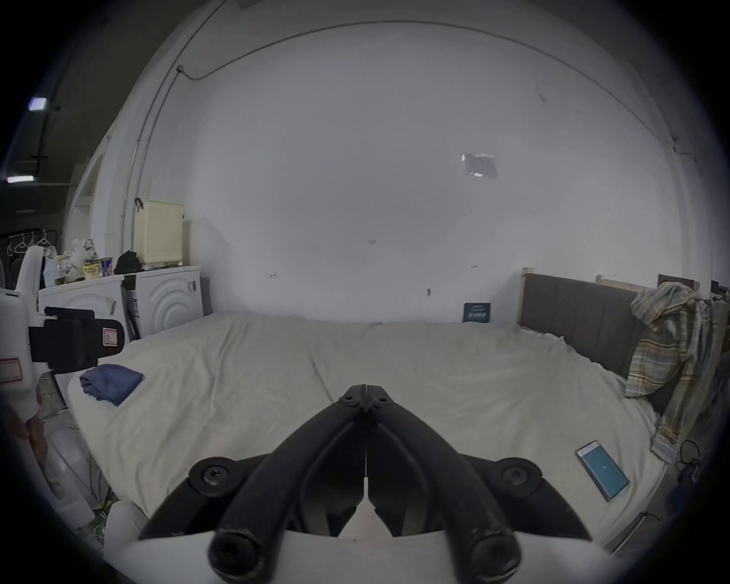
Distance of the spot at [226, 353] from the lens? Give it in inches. 27.5 in from the camera.
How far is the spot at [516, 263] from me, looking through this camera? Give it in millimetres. Looks like 1111 mm.
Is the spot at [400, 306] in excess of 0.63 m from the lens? Yes
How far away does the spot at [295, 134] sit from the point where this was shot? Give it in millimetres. The depth is 1176 mm.
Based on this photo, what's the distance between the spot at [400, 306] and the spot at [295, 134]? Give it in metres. About 1.346 m, straight-line.
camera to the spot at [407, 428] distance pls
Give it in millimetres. Close to 65 mm.
